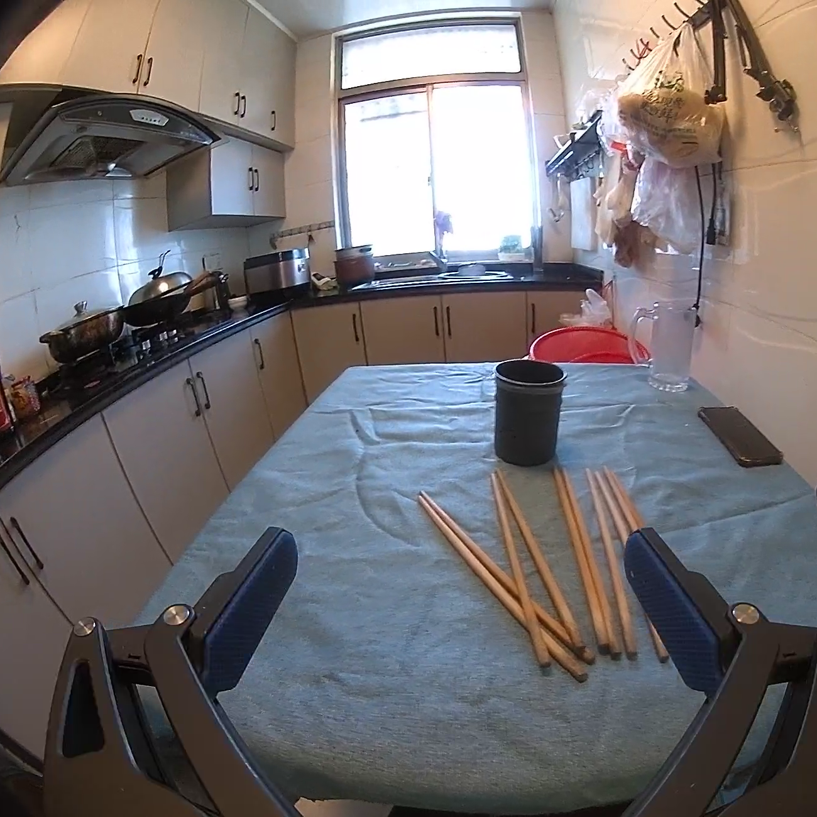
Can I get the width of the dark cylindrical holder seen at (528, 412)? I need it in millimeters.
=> 71 millimeters.
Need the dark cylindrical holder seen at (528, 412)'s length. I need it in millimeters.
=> 124 millimeters.
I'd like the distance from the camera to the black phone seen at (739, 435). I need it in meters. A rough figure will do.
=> 0.44 meters.
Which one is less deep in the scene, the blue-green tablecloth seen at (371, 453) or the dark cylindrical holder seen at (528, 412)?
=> The dark cylindrical holder.
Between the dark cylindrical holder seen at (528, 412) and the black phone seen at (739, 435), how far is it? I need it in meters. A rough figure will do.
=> 0.32 meters.
